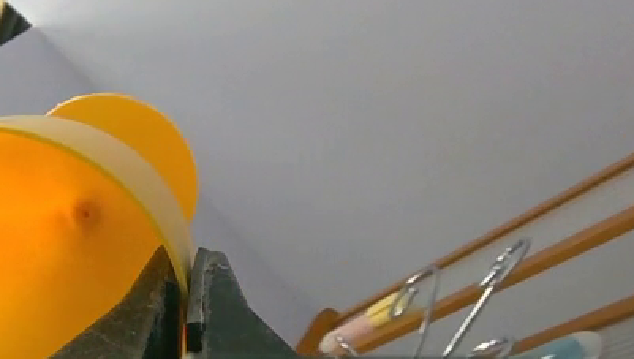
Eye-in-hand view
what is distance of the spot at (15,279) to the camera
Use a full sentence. The spot at (15,279) is at a depth of 17.1 centimeters.
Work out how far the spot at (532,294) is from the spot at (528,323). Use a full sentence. The spot at (532,294) and the spot at (528,323) are 4.7 centimeters apart.
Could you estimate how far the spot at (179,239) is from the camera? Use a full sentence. Measured from the camera, the spot at (179,239) is 13.4 centimeters away.
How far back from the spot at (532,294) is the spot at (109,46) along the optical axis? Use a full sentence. The spot at (109,46) sits deeper in the scene than the spot at (532,294), by 14.2 centimeters.
